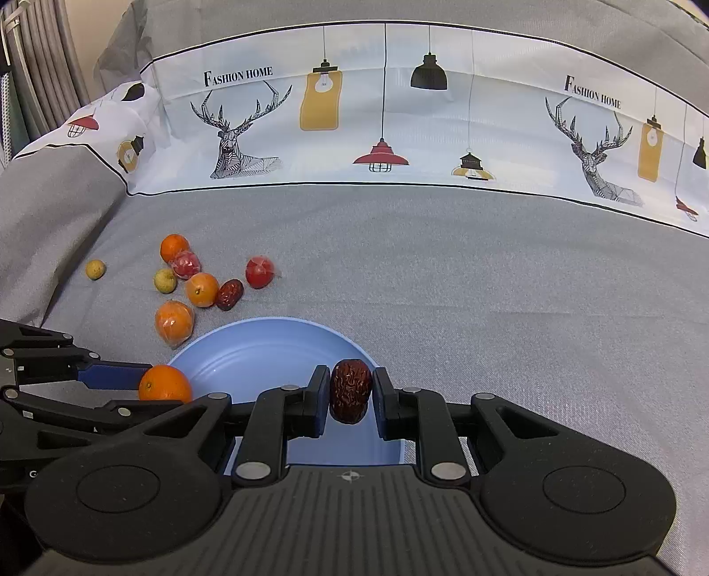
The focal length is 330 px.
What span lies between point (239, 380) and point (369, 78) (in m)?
0.47

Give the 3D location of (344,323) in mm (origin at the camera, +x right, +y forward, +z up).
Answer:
(-6, 294, -22)

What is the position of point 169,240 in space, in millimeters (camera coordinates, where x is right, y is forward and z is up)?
(-210, 339, 66)

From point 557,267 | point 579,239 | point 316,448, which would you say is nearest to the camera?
point 316,448

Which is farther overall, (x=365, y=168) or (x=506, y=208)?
(x=365, y=168)

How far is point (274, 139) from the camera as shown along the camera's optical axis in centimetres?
49.0

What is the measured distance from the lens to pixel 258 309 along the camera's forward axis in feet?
1.03

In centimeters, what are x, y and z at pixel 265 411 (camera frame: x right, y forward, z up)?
(-2.3, 8.4, -3.0)

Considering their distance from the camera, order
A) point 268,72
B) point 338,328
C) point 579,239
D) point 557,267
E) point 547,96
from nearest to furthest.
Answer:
point 338,328
point 557,267
point 579,239
point 547,96
point 268,72

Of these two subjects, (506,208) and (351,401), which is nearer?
(351,401)

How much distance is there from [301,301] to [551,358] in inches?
9.42

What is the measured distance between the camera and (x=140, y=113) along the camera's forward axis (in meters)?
0.46

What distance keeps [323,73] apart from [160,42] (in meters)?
0.34

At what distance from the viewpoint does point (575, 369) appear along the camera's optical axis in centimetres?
24.2

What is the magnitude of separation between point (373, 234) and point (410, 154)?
0.19 meters

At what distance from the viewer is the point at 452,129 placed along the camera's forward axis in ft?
1.50

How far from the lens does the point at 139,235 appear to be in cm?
40.3

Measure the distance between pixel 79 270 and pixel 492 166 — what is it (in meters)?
0.64

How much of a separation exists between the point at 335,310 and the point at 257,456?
9.56 inches

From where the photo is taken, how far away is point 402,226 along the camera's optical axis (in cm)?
37.4

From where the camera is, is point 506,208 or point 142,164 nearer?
point 506,208

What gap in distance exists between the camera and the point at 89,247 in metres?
0.40

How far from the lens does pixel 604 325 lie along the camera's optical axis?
10.49 inches
